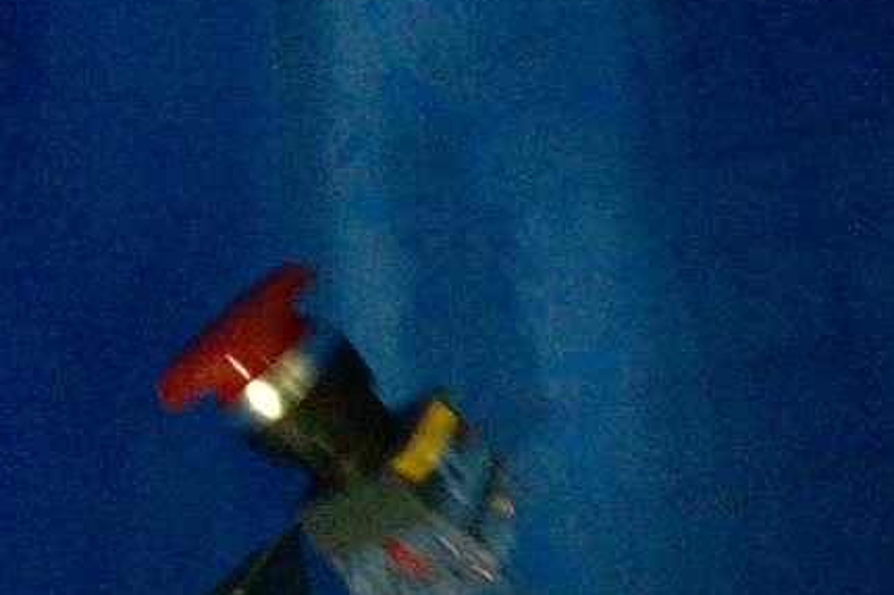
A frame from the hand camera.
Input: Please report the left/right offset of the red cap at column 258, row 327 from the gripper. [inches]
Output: 2.4 in to the left
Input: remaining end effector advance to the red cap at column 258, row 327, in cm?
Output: 7.2 cm
